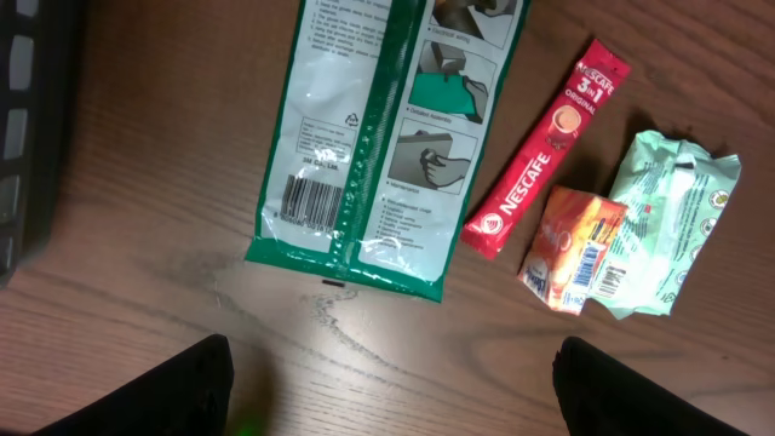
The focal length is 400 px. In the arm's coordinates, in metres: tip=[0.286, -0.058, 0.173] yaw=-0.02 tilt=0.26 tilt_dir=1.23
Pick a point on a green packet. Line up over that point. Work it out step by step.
Green packet: pixel (673, 185)
Going straight down, the gripper lands at: (368, 216)
Offset right in the image ≈ 0.202 m
Offset up in the image ≈ 0.022 m
Image right, in the arm's axes = (cos(yaw), sin(yaw)) = (cos(-0.02), sin(-0.02)) = (1.000, -0.020)
Image up, in the arm's axes = (-sin(yaw), cos(yaw)) = (0.020, 1.000)
Move = offset right · image right + offset up · image up = 0.202 · (1.000, -0.020) + 0.022 · (0.020, 1.000) = (0.202, 0.018) m
Target = tip + move = (0.286, -0.058) + (0.202, 0.018) = (0.488, -0.040) m
Length of the move = √(0.202² + 0.018²) = 0.203 m
Lined up before moving (within 0.02 m)? 0.203 ≥ 0.02, so no
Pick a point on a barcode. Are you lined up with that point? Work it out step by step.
Barcode: pixel (310, 198)
Going straight down, the gripper lands at: (368, 216)
Offset right in the image ≈ -0.037 m
Offset up in the image ≈ 0.012 m
Image right, in the arm's axes = (cos(yaw), sin(yaw)) = (cos(-0.02), sin(-0.02)) = (1.000, -0.020)
Image up, in the arm's axes = (-sin(yaw), cos(yaw)) = (0.020, 1.000)
Move = offset right · image right + offset up · image up = -0.037 · (1.000, -0.020) + 0.012 · (0.020, 1.000) = (-0.037, 0.013) m
Target = tip + move = (0.286, -0.058) + (-0.037, 0.013) = (0.249, -0.045) m
Length of the move = √((-0.037)² + 0.013²) = 0.039 m
Lined up (within 0.02 m)? 0.039 ≥ 0.02, so no
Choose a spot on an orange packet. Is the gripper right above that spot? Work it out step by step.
Orange packet: pixel (583, 218)
Going straight down, the gripper lands at: (368, 216)
Offset right in the image ≈ 0.126 m
Offset up in the image ≈ 0.006 m
Image right, in the arm's axes = (cos(yaw), sin(yaw)) = (cos(-0.02), sin(-0.02)) = (1.000, -0.020)
Image up, in the arm's axes = (-sin(yaw), cos(yaw)) = (0.020, 1.000)
Move = offset right · image right + offset up · image up = 0.126 · (1.000, -0.020) + 0.006 · (0.020, 1.000) = (0.126, 0.003) m
Target = tip + move = (0.286, -0.058) + (0.126, 0.003) = (0.412, -0.055) m
Length of the move = √(0.126² + 0.003²) = 0.126 m
Lined up (within 0.02 m)? 0.126 ≥ 0.02, so no
